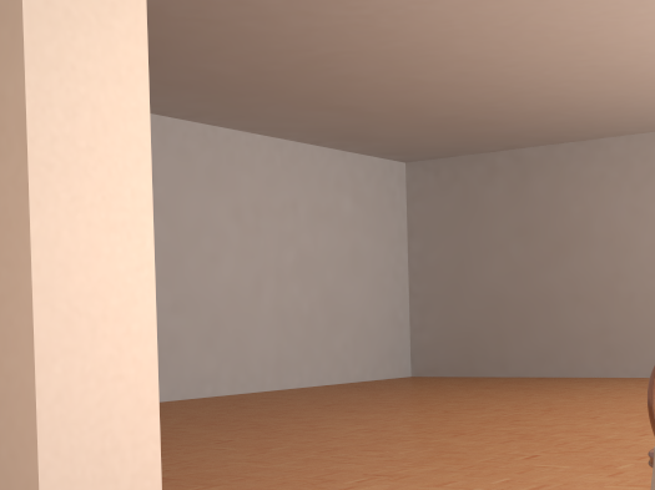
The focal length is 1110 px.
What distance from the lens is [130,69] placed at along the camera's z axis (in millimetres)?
4872

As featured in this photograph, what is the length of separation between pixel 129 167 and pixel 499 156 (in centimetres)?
1539

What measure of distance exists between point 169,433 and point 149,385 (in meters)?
6.05

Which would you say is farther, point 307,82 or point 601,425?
point 307,82

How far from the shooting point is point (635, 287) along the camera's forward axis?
59.1ft

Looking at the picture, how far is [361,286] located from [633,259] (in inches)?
184

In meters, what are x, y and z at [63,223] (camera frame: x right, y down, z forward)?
(-1.06, -0.08, 4.51)

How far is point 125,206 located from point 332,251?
1407 cm

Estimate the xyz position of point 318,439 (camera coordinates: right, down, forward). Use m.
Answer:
(-0.08, 1.71, 9.65)

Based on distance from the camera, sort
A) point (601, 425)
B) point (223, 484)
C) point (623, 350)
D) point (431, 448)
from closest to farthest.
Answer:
point (223, 484) → point (431, 448) → point (601, 425) → point (623, 350)

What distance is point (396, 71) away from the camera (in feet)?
43.9

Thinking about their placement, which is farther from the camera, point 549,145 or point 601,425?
point 549,145

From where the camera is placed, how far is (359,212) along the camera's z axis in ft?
64.2

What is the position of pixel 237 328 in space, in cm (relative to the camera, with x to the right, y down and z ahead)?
(-136, 127, 1677)

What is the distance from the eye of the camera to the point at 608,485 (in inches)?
253

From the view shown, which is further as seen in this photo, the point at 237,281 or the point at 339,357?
the point at 339,357

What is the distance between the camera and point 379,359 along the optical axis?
19.8 meters

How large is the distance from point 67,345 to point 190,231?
11.7 metres

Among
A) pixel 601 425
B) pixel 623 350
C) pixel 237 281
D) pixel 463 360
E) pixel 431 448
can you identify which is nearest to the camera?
pixel 431 448

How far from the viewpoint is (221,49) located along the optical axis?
12193 mm

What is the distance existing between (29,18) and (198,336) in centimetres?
1187

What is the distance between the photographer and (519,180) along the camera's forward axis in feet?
63.6

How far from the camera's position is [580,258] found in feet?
61.1
